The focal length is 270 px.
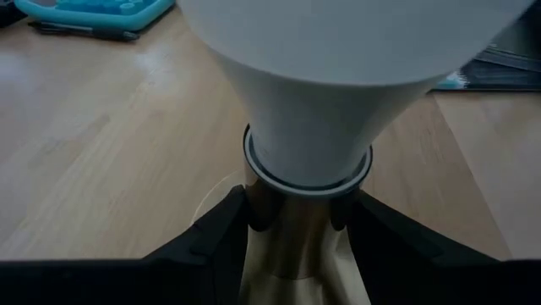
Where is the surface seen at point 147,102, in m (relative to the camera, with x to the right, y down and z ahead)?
(-0.106, -0.045, 0.231)

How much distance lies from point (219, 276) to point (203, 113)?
176 mm

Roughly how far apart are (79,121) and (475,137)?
0.999 feet

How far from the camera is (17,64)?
10.59 inches

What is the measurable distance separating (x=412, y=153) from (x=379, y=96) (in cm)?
16.6

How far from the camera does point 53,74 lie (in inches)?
10.17

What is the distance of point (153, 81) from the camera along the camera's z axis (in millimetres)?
253

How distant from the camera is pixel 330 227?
0.299 ft

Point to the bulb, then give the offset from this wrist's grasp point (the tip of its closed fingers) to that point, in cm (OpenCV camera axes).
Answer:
(339,76), offset (0.0, -3.1, -6.6)

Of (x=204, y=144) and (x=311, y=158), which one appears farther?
(x=204, y=144)

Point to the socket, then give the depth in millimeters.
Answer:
(295, 229), 88 millimeters

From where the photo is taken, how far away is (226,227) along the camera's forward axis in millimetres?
72

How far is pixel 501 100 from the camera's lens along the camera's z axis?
235 millimetres

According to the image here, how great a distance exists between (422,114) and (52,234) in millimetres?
263

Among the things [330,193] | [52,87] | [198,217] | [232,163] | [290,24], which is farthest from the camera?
[52,87]

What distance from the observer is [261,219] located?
0.093 metres

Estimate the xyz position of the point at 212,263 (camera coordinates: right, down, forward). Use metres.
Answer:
(-0.013, 0.023, 0.058)

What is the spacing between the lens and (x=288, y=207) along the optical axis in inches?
3.13

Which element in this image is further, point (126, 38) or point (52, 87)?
point (126, 38)
